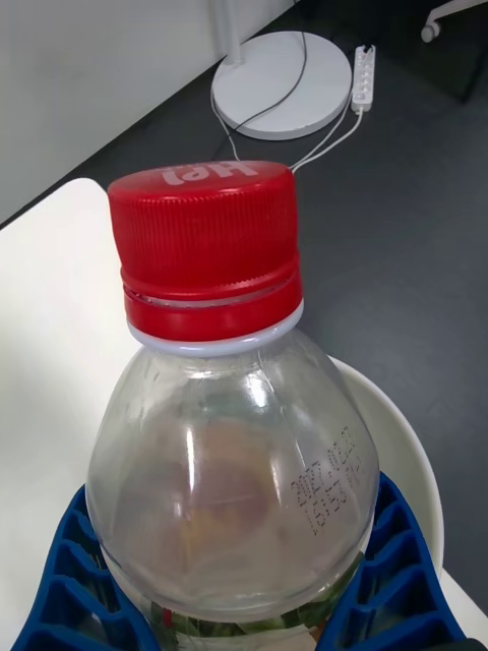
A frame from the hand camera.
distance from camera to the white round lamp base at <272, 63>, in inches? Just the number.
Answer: 67.7
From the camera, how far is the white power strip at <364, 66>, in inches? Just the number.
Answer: 64.2
